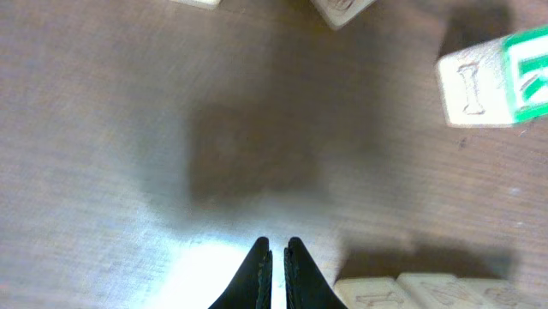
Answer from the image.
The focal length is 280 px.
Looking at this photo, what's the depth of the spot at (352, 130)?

Around 0.120 metres.

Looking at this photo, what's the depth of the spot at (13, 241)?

Around 0.108 metres.

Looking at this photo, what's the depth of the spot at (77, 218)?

Around 0.110 metres.

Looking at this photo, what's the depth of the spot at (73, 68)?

Around 0.103 metres.

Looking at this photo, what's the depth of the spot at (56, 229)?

Around 0.109 metres.

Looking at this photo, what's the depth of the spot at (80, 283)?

Around 0.113 metres.

